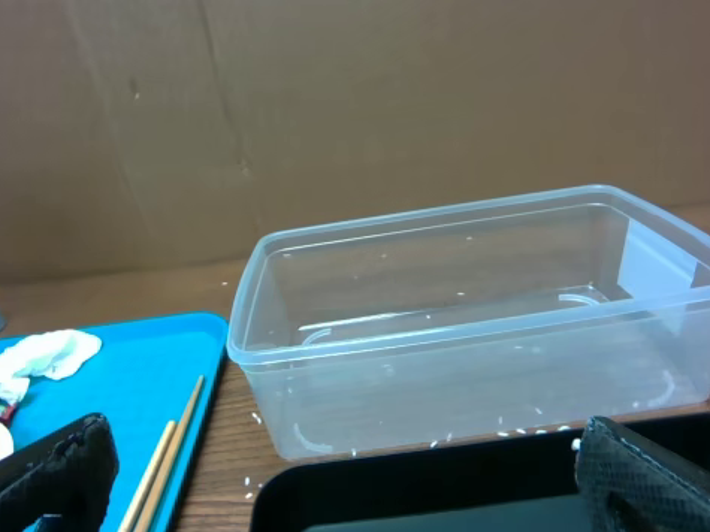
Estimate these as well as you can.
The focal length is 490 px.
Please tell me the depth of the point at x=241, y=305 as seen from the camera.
12.7 inches.
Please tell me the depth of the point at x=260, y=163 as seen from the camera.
23.3 inches.
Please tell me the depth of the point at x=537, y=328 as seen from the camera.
10.6 inches.
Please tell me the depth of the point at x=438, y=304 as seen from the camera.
18.3 inches.
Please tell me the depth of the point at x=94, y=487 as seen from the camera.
3.4 inches.
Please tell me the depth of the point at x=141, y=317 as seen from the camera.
21.2 inches.
